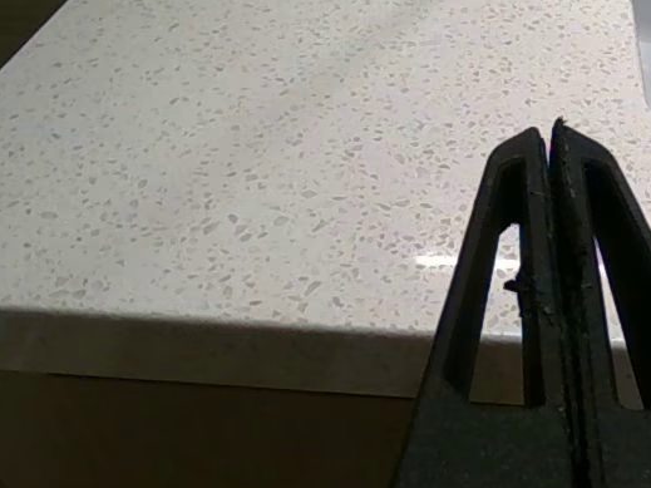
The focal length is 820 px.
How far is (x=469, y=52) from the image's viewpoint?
0.401m

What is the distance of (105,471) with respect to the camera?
403 mm

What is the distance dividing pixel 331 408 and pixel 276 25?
21.4cm

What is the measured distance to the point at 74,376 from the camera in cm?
34.7

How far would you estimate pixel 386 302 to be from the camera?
293 millimetres

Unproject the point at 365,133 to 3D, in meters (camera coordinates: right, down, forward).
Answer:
(0.019, -0.049, 0.365)

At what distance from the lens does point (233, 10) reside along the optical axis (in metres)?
0.456

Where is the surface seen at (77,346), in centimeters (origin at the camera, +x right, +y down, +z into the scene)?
(-9.0, 3.8, 33.0)

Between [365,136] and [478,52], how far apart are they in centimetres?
8.4

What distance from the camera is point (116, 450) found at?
0.387 m

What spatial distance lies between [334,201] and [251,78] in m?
0.104

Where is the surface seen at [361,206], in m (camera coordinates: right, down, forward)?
(0.016, -0.015, 0.331)

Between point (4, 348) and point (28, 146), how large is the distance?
101mm

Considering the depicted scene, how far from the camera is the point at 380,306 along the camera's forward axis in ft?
0.959

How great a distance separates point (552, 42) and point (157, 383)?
0.245m

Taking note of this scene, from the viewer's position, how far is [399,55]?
40.6 cm

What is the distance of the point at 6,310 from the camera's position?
324 mm

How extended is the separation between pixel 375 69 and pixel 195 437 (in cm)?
18.7
